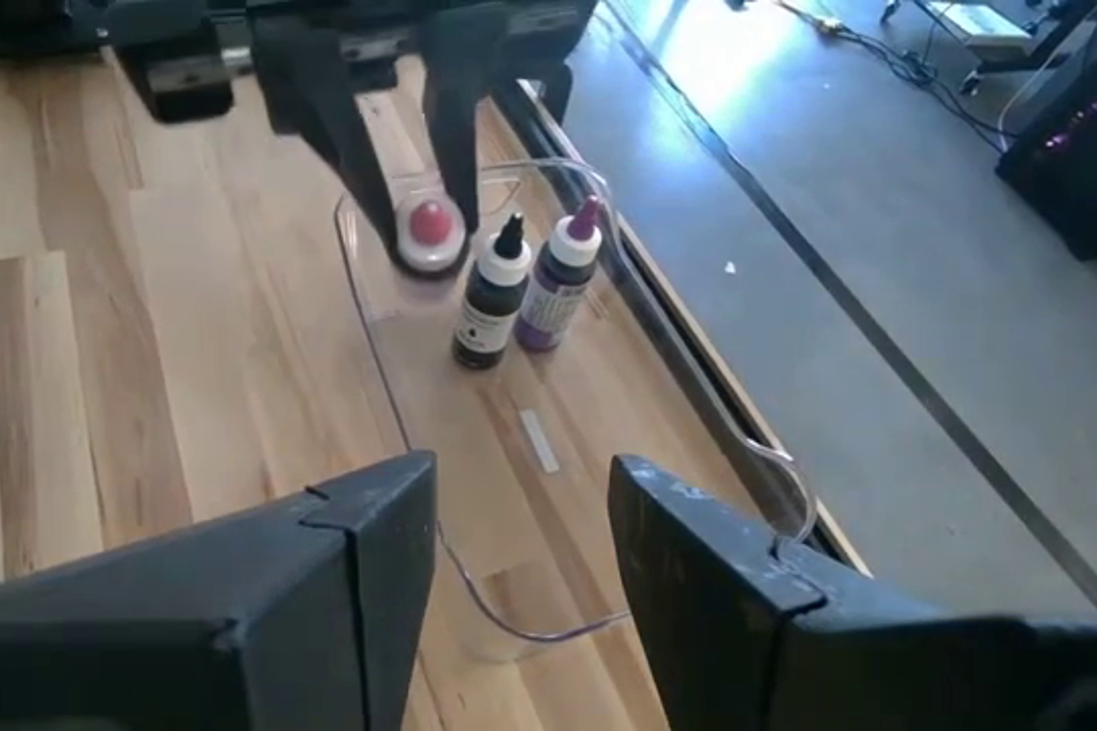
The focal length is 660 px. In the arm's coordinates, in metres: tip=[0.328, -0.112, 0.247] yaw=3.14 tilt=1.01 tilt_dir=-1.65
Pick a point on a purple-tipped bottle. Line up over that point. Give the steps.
Purple-tipped bottle: at (567, 254)
Spot straight below the gripper: (423, 726)
Offset right in the picture ≈ 0.066 m
Offset up in the picture ≈ 0.230 m
Picture right, in the arm's axes = (cos(yaw), sin(yaw)) = (cos(3.14), sin(3.14)) = (-1.000, 0.002)
Picture up, in the arm's axes = (-sin(yaw), cos(yaw)) = (-0.002, -1.000)
Move = offset right × picture right + offset up × picture up = 0.066 × (-1.000, 0.002) + 0.230 × (-0.002, -1.000) = (-0.066, -0.230) m
Goal = tip + move = (0.328, -0.112) + (-0.066, -0.230) = (0.262, -0.342) m
Length of the move = √((-0.066)² + (-0.230)²) = 0.239 m
Lined up already (within 0.02 m)? 0.239 ≥ 0.02, so no
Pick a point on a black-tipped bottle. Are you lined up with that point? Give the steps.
Black-tipped bottle: at (500, 273)
Spot straight below the gripper: (423, 726)
Offset right in the picture ≈ 0.026 m
Offset up in the picture ≈ 0.208 m
Picture right, in the arm's axes = (cos(yaw), sin(yaw)) = (cos(3.14), sin(3.14)) = (-1.000, 0.002)
Picture up, in the arm's axes = (-sin(yaw), cos(yaw)) = (-0.002, -1.000)
Move = offset right × picture right + offset up × picture up = 0.026 × (-1.000, 0.002) + 0.208 × (-0.002, -1.000) = (-0.026, -0.208) m
Goal = tip + move = (0.328, -0.112) + (-0.026, -0.208) = (0.302, -0.320) m
Length of the move = √((-0.026)² + (-0.208)²) = 0.210 m
Lined up (within 0.02 m)? 0.210 ≥ 0.02, so no
